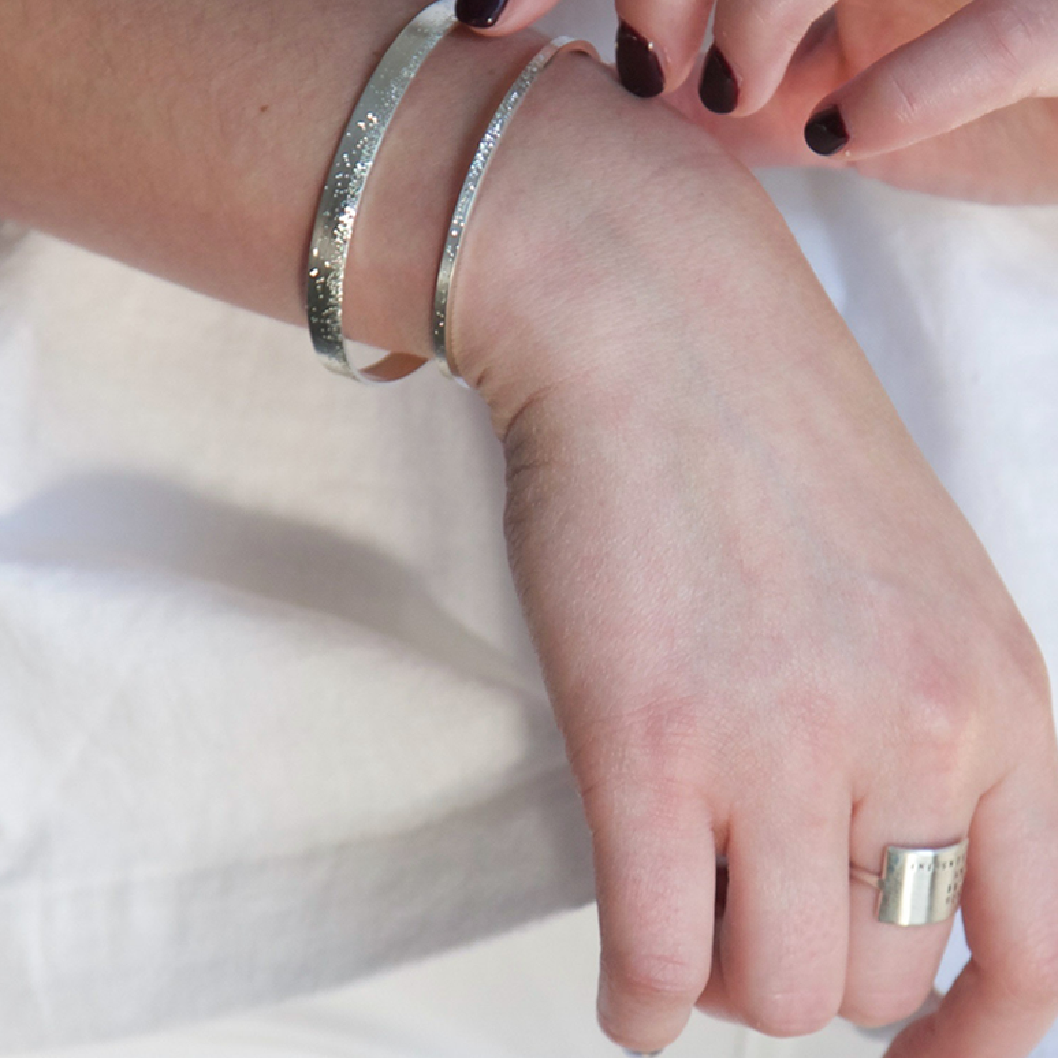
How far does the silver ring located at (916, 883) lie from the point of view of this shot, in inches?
12.6 in.
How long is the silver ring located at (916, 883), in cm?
1.8 cm.
